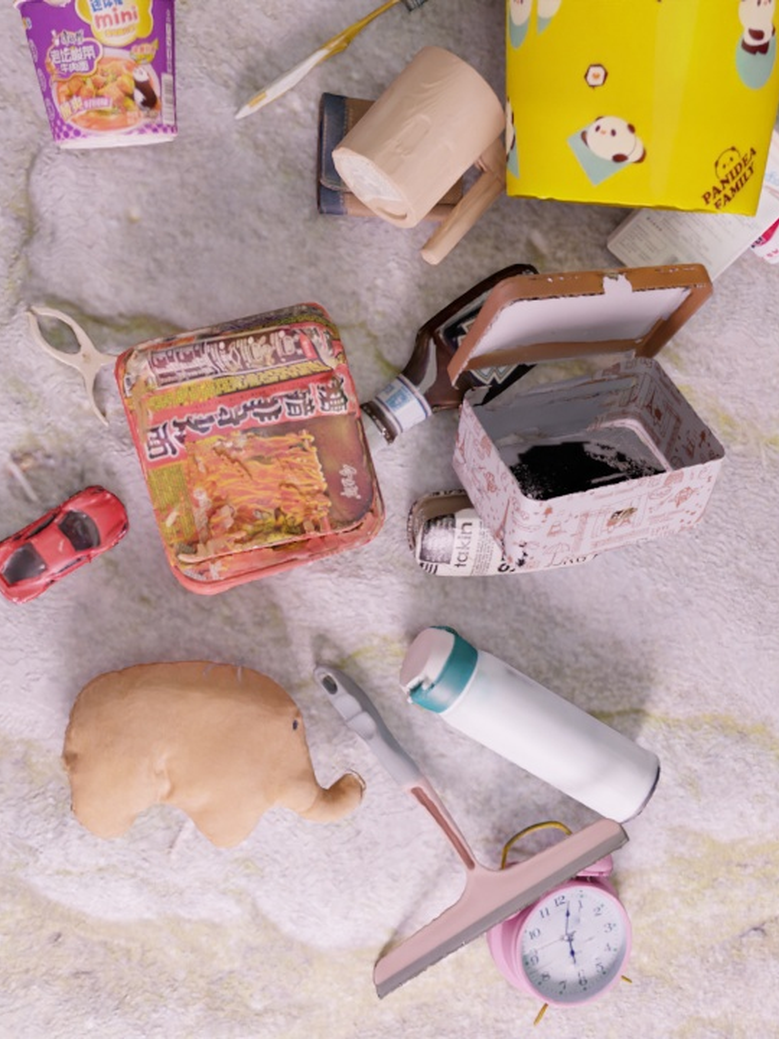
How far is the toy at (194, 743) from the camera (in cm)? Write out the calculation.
Edge pixels: (65, 776), (362, 778)
Physical size across the view: about 21.9 cm
Apparent size = sqrt((362 - 65)^2 + (778 - 776)^2) = 297 px
Focal length: about 1320 px
Distance from the camera = focal length * physical size / apparent size = 1320 * 21.9 / 297 = 97.3 cm
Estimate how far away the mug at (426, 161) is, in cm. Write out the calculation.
Edge pixels: (487, 82), (371, 212)
Physical size across the view: about 12.9 cm
Apparent size = sqrt((487 - 371)^2 + (212 - 82)^2) = 174 px
Distance from the camera = focal length * physical size / apparent size = 1320 * 12.9 / 174 = 97.9 cm
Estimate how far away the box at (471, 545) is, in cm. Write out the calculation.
Edge pixels: (411, 552), (596, 553)
Physical size across the view: about 14.8 cm
Apparent size = sqrt((596 - 411)^2 + (553 - 552)^2) = 185 px
Distance from the camera = focal length * physical size / apparent size = 1320 * 14.8 / 185 = 105.6 cm
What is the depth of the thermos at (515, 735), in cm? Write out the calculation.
Edge pixels: (407, 647), (650, 799)
Physical size across the view: about 23.0 cm
Apparent size = sqrt((650 - 407)^2 + (799 - 647)^2) = 287 px
Distance from the camera = focal length * physical size / apparent size = 1320 * 23.0 / 287 = 105.8 cm
